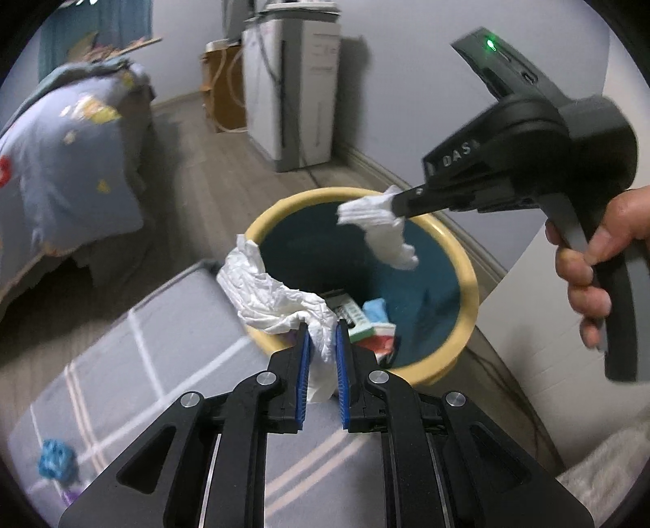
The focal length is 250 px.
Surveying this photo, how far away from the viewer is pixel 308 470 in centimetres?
14.7

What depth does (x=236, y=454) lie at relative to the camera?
4.4 centimetres

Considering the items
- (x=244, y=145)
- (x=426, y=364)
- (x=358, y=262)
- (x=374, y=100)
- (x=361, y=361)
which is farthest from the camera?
(x=244, y=145)

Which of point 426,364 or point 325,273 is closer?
point 426,364

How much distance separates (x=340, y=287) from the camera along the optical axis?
0.45 metres

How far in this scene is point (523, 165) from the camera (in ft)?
0.29

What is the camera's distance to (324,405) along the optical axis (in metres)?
0.18

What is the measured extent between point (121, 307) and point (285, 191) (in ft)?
1.98

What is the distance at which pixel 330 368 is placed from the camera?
0.12 m

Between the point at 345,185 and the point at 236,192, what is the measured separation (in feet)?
1.21

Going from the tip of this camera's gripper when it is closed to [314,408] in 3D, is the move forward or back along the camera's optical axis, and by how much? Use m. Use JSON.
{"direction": "forward", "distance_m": 0.050}

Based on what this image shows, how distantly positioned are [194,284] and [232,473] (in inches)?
9.77

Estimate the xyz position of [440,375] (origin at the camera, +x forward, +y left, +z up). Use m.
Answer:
(0.181, -0.097, -0.090)

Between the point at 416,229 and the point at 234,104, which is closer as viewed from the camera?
the point at 416,229

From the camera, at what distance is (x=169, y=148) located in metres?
1.05

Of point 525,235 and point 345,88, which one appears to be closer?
point 525,235

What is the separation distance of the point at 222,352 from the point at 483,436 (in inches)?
8.39

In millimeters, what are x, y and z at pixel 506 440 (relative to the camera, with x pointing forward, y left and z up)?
(43, -50, -47)

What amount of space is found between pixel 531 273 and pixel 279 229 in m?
0.43

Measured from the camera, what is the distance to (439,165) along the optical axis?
0.383 feet

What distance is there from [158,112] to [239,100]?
156.5 centimetres

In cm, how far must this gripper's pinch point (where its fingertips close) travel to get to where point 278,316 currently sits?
2.6

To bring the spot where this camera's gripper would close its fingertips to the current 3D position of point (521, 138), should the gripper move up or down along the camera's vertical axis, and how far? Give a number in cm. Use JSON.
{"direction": "up", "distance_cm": 8.8}

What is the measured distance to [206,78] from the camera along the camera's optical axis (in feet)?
3.35

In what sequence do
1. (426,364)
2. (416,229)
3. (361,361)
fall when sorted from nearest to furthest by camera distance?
(361,361) → (426,364) → (416,229)

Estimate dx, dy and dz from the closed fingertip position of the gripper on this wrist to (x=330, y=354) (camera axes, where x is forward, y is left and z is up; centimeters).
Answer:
(-0.9, -0.3, -0.9)

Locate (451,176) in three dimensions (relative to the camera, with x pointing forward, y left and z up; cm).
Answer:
(11.3, -6.6, 4.8)
